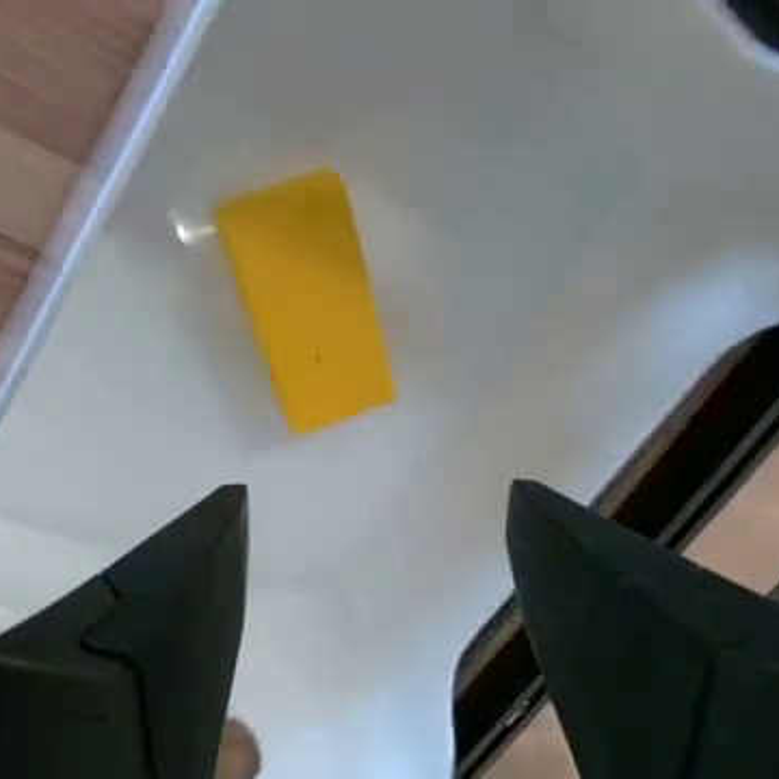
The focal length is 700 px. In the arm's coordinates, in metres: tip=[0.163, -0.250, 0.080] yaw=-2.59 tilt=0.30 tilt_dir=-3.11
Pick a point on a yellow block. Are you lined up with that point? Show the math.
Yellow block: at (301, 332)
Spot straight below the gripper: (281, 326)
Offset right in the picture ≈ 0.006 m
Offset up in the picture ≈ -0.002 m
Picture right, in the arm's axes = (cos(yaw), sin(yaw)) = (cos(-2.59), sin(-2.59)) = (-0.852, -0.524)
Picture up, in the arm's axes = (-sin(yaw), cos(yaw)) = (0.524, -0.852)
Move = offset right × picture right + offset up × picture up = 0.006 × (-0.852, -0.524) + (-0.002) × (0.524, -0.852) = (-0.006, -0.001) m
Goal = tip + move = (0.163, -0.250) + (-0.006, -0.001) = (0.157, -0.251) m
Distance to move = √((-0.006)² + (-0.001)²) = 0.006 m
Lined up (within 0.02 m)? 0.006 < 0.02, so yes
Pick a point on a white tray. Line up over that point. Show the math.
White tray: at (565, 260)
Spot straight below the gripper: (281, 326)
Offset right in the picture ≈ 0.090 m
Offset up in the picture ≈ 0.003 m
Picture right, in the arm's axes = (cos(yaw), sin(yaw)) = (cos(-2.59), sin(-2.59)) = (-0.852, -0.524)
Picture up, in the arm's axes = (-sin(yaw), cos(yaw)) = (0.524, -0.852)
Move = offset right × picture right + offset up × picture up = 0.090 × (-0.852, -0.524) + 0.003 × (0.524, -0.852) = (-0.075, -0.050) m
Goal = tip + move = (0.163, -0.250) + (-0.075, -0.050) = (0.088, -0.300) m
Distance to move = √((-0.075)² + (-0.050)²) = 0.090 m
Lined up before the move (within 0.02 m)? 0.090 ≥ 0.02, so no
